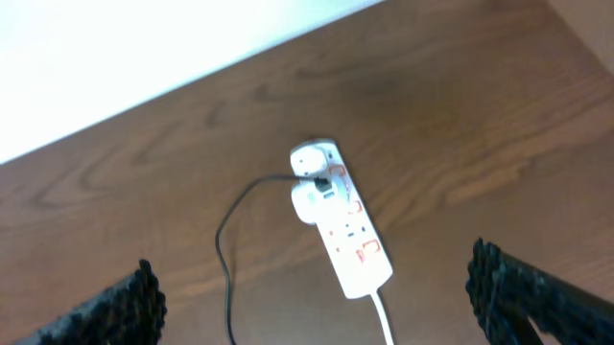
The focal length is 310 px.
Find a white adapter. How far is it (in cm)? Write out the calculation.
Location: (329, 205)
Opposite edges: (328, 252), (374, 231)
Apparent size = √((374 − 328)² + (252 − 231)²) = 51 px
Physical size ≈ 6.5 cm
Distance from the camera = focal length × physical size / apparent size = 310 × 6.5 / 51 = 39.5 cm
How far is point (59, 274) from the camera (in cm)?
47.7
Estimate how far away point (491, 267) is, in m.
0.08
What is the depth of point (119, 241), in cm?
47.7
